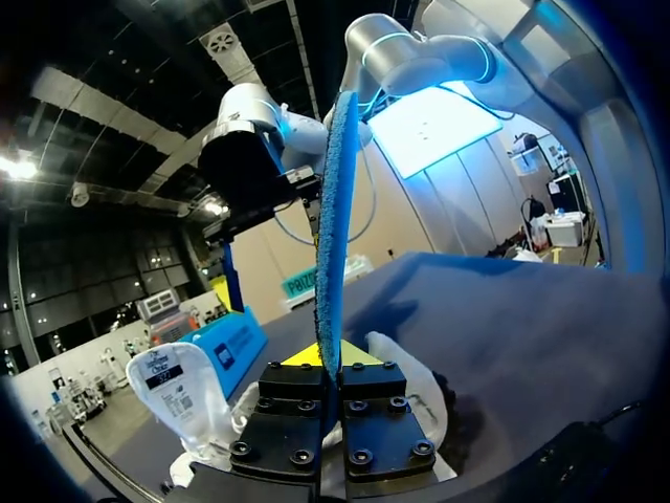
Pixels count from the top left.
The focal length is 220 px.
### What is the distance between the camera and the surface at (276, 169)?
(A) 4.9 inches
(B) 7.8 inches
B

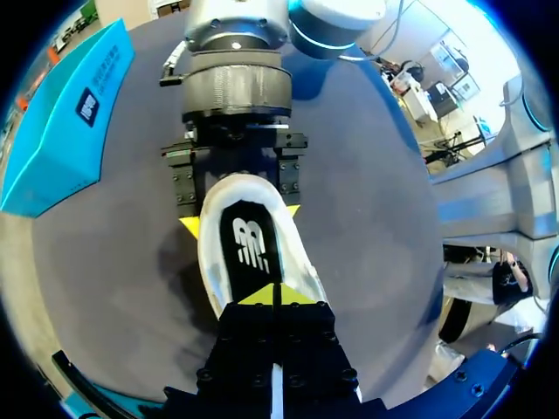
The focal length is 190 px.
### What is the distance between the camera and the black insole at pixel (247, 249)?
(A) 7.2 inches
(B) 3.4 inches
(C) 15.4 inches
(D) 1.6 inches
A

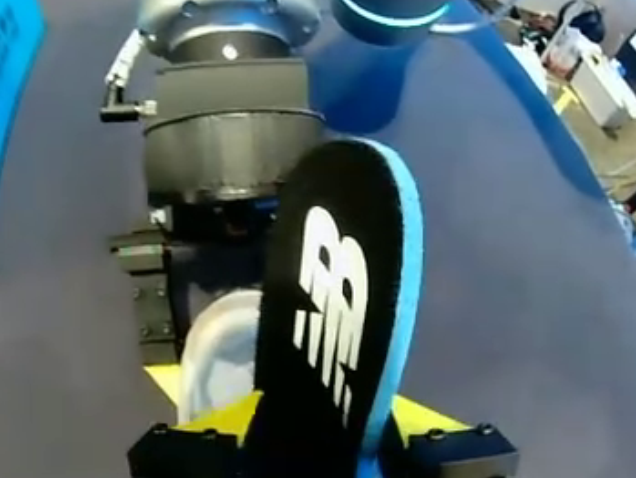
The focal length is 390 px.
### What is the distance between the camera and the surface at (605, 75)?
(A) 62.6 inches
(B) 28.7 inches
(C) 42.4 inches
A

